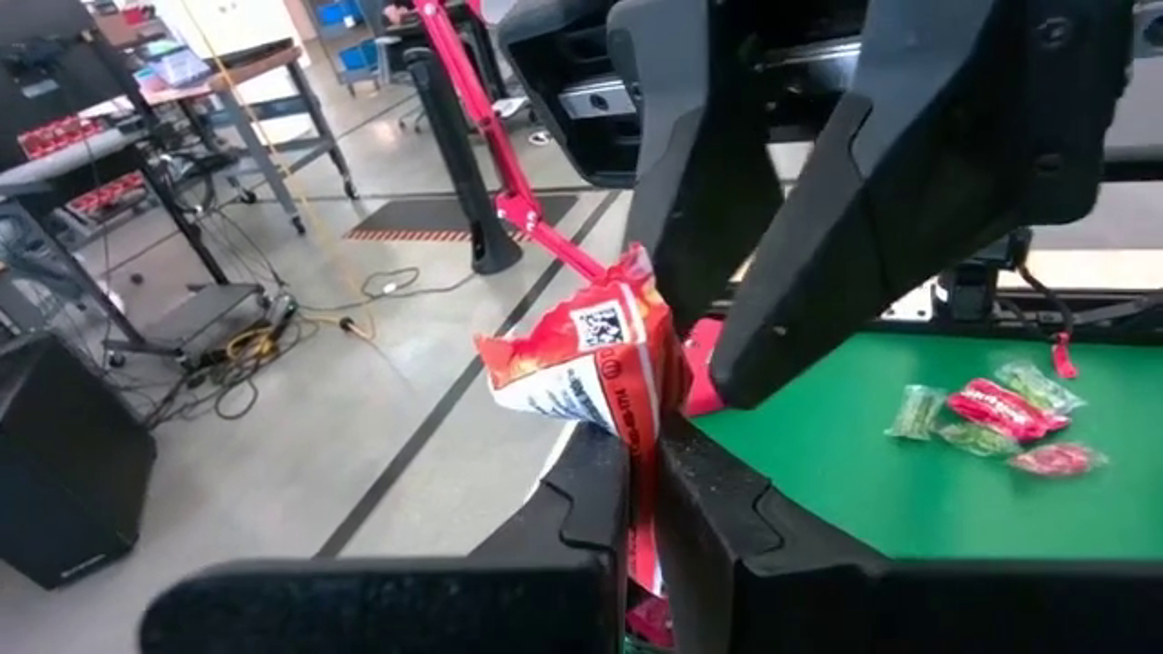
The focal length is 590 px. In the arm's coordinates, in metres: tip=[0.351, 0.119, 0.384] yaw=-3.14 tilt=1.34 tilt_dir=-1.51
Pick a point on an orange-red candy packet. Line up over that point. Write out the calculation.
Orange-red candy packet: pixel (591, 355)
Spot straight below the gripper: (641, 435)
Gap right in the image ~ -0.004 m
Gap up in the image ~ -0.003 m
Image right, in the arm's axes = (cos(yaw), sin(yaw)) = (cos(-3.14), sin(-3.14)) = (-1.000, -0.002)
Image up, in the arm's axes = (-sin(yaw), cos(yaw)) = (0.002, -1.000)
Move = gap right * image right + gap up * image up = -0.004 * (-1.000, -0.002) + (-0.003) * (0.002, -1.000) = (0.004, 0.003) m
Goal = tip + move = (0.351, 0.119) + (0.004, 0.003) = (0.355, 0.122) m
Distance to move = sqrt(0.004**2 + 0.003**2) = 0.005 m
Lined up to begin with (within 0.02 m)? 0.005 < 0.02, so yes
